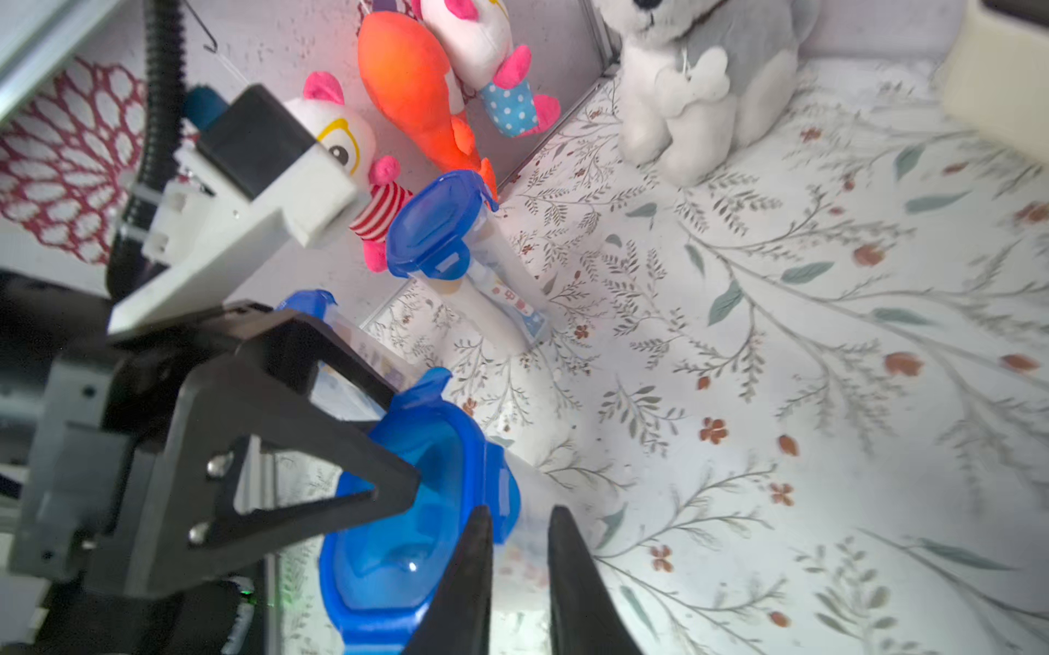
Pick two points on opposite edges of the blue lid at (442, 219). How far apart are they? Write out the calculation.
Physical size ~ 8.2 cm
Edges: (417, 271), (467, 170)
Apparent size = sqrt((467 - 417)**2 + (271 - 170)**2) = 113 px
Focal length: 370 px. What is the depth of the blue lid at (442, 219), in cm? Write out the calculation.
Distance from the camera = focal length * physical size / apparent size = 370 * 8.2 / 113 = 26.8 cm
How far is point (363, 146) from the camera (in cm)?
40.3
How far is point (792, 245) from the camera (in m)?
0.27
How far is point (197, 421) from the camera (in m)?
0.10
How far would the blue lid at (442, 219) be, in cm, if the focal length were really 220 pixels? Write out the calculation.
Distance from the camera = focal length * physical size / apparent size = 220 * 8.2 / 113 = 16.0 cm
